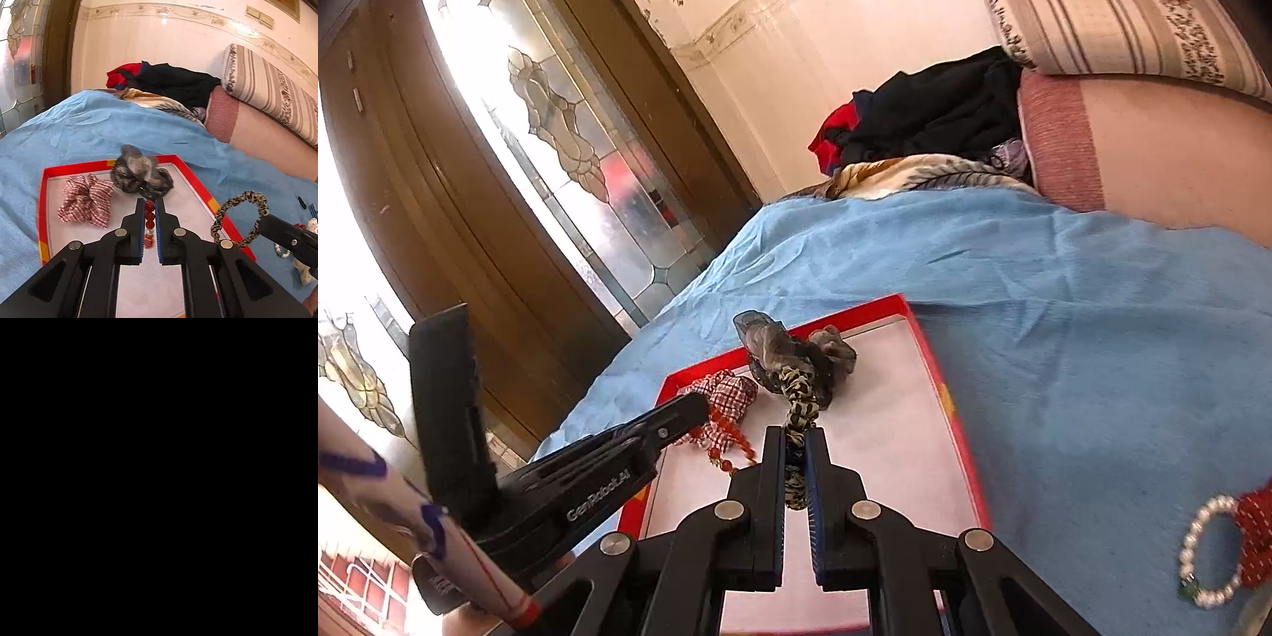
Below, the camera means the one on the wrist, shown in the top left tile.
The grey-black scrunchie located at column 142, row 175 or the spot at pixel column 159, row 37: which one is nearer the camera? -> The grey-black scrunchie located at column 142, row 175.
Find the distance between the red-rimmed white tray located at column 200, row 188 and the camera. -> Approximately 26.5 cm.
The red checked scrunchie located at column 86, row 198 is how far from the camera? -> Approximately 17.4 cm.
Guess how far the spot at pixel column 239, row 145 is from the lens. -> Approximately 52.7 cm.
